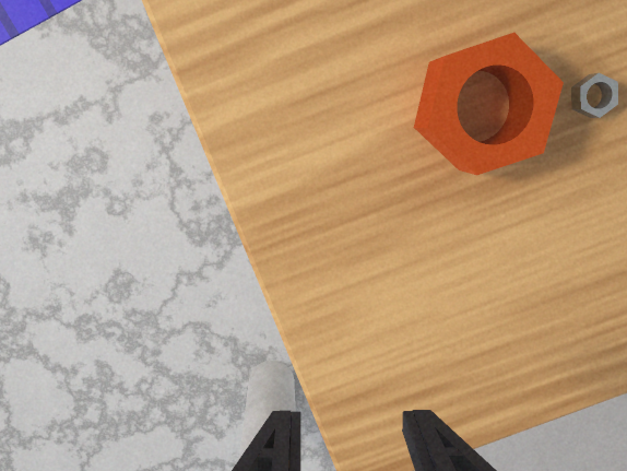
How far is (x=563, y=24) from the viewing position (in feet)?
0.662

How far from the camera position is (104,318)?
112.9 centimetres

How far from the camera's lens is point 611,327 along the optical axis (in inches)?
8.81

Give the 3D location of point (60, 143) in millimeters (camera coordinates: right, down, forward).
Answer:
(-454, -165, 1063)

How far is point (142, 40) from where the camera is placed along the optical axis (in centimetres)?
103.8

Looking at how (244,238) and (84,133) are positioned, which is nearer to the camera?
(244,238)

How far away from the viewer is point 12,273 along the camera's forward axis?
110.3 centimetres

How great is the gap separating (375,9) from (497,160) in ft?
0.211

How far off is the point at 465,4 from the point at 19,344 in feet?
3.780

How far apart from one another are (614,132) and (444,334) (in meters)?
0.094

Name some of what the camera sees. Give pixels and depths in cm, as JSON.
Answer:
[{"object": "nut", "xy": [523, 96], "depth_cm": 19.3}]

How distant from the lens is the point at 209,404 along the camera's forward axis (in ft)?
3.849

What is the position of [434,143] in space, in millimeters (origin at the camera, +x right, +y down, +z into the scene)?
(41, -31, 201)

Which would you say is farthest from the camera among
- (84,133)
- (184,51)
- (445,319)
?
(84,133)

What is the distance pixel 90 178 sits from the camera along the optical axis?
1078 millimetres

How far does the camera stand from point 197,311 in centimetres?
113.6

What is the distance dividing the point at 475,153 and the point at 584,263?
6.8 centimetres

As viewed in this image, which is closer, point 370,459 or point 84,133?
point 370,459
